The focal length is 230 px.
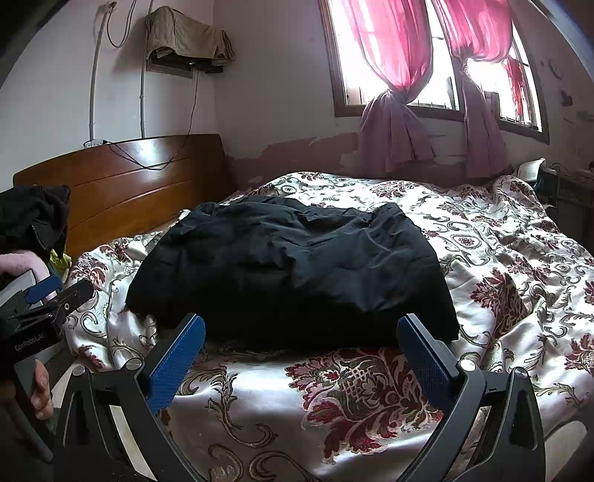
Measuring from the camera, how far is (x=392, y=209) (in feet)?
1.30

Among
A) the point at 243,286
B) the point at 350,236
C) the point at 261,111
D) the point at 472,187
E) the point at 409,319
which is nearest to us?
the point at 409,319

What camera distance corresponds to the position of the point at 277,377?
20.9cm

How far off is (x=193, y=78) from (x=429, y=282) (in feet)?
6.43

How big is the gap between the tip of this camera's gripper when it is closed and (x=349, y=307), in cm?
12.5

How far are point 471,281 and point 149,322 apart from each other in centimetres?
54.5

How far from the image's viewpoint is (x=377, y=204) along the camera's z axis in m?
0.72

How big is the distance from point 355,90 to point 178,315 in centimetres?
163.2

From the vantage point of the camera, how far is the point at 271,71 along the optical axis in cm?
133.2

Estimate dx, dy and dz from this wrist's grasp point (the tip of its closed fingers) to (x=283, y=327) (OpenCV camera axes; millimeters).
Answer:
(-19, 55, 132)

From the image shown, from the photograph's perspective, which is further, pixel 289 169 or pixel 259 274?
pixel 289 169

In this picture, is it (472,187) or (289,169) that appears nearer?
(472,187)

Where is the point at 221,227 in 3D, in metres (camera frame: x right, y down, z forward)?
(-0.139, -0.040, 0.396)

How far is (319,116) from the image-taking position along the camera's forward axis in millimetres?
1387

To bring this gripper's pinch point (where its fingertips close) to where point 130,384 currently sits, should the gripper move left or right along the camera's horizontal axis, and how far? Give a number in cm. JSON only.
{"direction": "left", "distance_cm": 5.6}

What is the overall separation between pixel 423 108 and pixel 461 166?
458mm

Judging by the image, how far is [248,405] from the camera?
0.584ft

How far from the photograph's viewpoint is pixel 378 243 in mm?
330

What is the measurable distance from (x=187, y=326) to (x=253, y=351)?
0.22m

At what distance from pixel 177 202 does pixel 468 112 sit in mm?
1940

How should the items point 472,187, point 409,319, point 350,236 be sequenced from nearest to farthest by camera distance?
point 409,319 < point 350,236 < point 472,187

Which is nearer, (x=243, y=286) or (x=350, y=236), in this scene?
(x=243, y=286)

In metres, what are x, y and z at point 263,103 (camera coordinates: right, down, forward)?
(-0.261, -1.102, 1.459)

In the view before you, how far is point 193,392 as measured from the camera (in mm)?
201

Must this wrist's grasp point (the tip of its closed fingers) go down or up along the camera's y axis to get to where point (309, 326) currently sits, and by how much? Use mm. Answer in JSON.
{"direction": "down", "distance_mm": 50}

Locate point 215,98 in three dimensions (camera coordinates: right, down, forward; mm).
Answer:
(-701, -1277, 1529)

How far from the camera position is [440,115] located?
1102 mm
